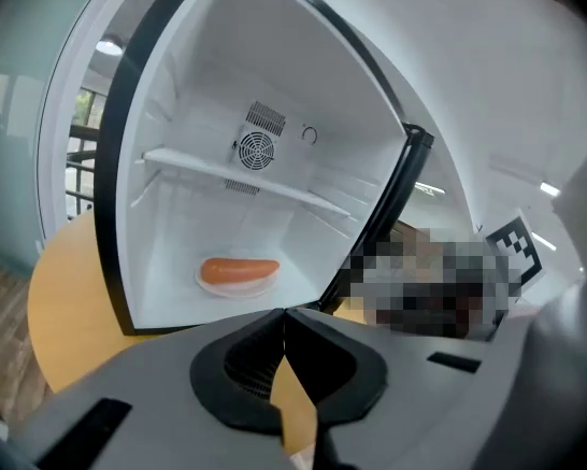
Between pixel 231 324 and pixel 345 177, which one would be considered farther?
pixel 345 177

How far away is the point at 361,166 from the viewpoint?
32.8 centimetres

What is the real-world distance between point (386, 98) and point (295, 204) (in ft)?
1.138

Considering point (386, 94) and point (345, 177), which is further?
point (345, 177)

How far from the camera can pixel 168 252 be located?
0.296 metres

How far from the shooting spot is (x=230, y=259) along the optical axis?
30.0 centimetres

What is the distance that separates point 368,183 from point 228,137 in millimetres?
304

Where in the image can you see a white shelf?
(249, 182)

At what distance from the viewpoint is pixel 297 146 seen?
377 millimetres

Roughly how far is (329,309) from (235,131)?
46.7 centimetres

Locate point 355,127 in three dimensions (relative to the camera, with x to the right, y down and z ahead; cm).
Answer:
(14.3, -24.3, 31.7)

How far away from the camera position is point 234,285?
0.293m

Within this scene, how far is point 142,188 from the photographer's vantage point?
14.1 centimetres

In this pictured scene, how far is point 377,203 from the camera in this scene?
0.317 m

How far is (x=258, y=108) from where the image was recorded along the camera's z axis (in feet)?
0.925

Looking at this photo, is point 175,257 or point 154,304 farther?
point 175,257

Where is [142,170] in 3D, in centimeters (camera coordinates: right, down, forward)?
(-15.2, -6.5, 11.9)

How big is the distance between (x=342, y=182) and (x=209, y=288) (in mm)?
362
